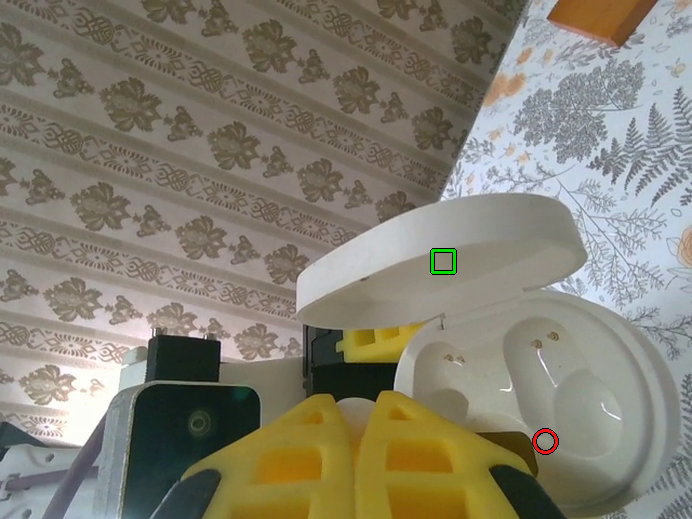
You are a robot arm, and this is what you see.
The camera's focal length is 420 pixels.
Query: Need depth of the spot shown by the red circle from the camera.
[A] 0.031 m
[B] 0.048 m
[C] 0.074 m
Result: C
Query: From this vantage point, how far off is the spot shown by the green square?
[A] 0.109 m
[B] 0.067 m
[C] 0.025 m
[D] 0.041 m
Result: B
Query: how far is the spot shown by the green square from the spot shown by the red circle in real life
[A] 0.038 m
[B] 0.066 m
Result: A
